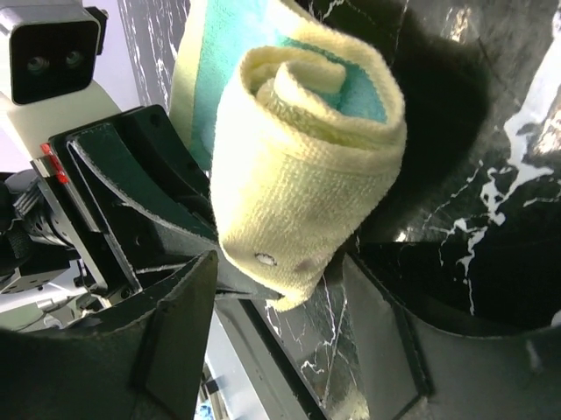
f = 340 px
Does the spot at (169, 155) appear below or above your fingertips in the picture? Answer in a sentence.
In the picture, the spot at (169, 155) is above the fingertips.
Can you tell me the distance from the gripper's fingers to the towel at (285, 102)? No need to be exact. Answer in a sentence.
The gap is 8 cm.
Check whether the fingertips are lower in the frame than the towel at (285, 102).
Yes.
